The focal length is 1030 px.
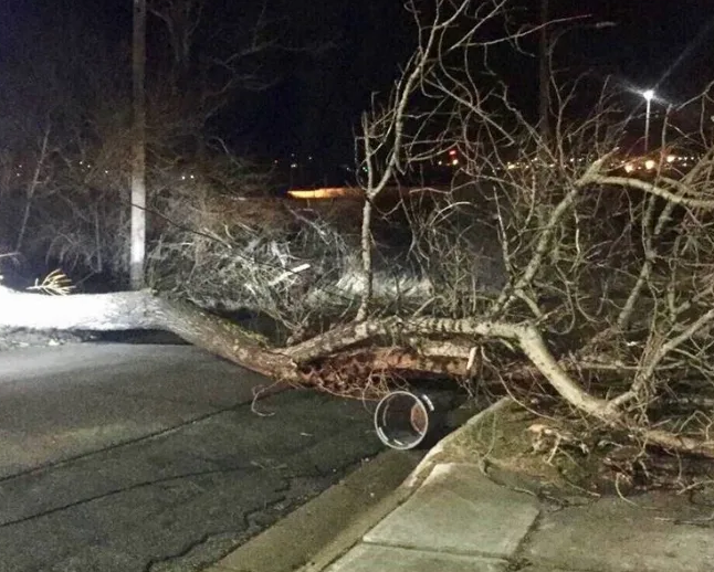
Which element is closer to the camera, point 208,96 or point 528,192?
point 528,192

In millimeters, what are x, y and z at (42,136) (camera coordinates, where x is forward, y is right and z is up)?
(19305, -5946, 2832)

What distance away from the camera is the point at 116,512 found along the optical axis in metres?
6.61

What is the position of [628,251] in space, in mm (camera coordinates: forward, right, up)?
(9771, 2571, 330)

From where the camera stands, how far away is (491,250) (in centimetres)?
1644

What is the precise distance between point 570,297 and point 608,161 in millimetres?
1143

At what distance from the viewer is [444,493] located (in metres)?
6.51

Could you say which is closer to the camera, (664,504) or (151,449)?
(664,504)

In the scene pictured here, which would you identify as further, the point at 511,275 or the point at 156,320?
the point at 156,320

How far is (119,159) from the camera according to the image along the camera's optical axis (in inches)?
750

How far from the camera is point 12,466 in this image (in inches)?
293

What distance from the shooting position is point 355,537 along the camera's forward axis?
18.9ft

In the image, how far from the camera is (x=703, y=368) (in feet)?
24.7

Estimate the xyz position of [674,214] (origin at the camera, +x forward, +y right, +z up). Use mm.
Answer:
(12143, 3741, 840)

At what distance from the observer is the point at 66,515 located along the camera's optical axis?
6.51m

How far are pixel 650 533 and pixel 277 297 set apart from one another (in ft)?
28.7

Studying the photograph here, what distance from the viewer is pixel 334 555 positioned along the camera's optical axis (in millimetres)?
5456

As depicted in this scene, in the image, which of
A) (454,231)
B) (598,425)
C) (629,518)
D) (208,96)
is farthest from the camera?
(208,96)

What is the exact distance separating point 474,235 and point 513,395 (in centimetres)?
906

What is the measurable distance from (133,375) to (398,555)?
621cm

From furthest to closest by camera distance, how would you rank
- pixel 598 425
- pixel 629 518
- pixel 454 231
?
pixel 454 231, pixel 598 425, pixel 629 518

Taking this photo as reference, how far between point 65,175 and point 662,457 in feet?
48.3

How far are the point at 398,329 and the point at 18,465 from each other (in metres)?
3.67
